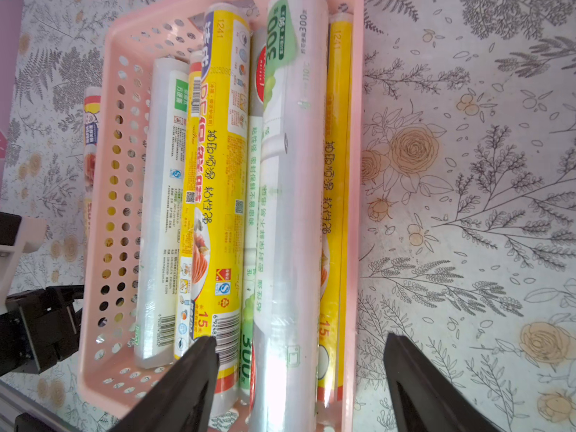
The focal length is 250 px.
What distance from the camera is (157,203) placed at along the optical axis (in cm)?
27.3

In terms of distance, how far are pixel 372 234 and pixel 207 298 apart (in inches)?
5.81

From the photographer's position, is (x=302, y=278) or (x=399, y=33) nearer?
(x=302, y=278)

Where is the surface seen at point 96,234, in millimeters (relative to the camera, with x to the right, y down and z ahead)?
(-197, 17, 264)

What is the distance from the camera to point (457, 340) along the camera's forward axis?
0.190 m

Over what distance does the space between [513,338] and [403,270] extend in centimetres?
8.6

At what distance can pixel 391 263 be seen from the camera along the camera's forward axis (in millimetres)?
213

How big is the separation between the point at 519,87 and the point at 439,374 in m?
0.222

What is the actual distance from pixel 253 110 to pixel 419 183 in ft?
0.518

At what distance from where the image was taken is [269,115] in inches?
7.09

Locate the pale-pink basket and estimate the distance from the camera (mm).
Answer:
(95, 209), 264 mm

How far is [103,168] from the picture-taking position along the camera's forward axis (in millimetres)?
264

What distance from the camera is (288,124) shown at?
0.569ft

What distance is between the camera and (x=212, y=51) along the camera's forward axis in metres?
0.206

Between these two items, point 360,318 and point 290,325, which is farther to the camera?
point 360,318

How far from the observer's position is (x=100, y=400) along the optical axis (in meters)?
0.224

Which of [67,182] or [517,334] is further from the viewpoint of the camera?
[67,182]

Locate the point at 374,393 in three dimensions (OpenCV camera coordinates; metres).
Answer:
(0.075, 0.144, 0.213)
